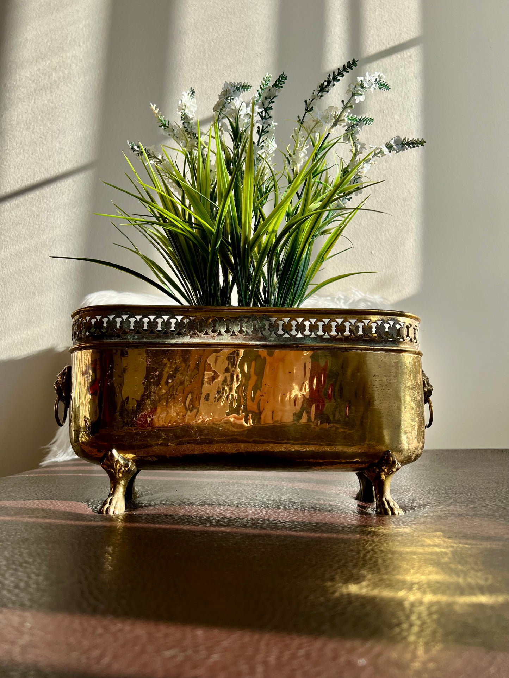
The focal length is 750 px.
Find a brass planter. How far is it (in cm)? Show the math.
Position in the image: (245, 392)
Opposite edges: (55, 387), (427, 398)
Size in pixels = sqrt((427 - 55)^2 + (398 - 387)^2) = 372 px
Actual size: about 29.6 cm
Depth = focal length * actual size / size in pixels = 750 * 29.6 / 372 = 59.7 cm
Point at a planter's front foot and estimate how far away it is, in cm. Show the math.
Position in the image: (117, 481)
Opposite edges: (115, 514), (120, 454)
Size in pixels = sqrt((120 - 115)^2 + (514 - 454)^2) = 60 px
Actual size: about 4.9 cm
Depth = focal length * actual size / size in pixels = 750 * 4.9 / 60 = 61.3 cm
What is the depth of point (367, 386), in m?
0.60
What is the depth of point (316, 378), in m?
0.60
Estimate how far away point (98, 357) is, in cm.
59.5
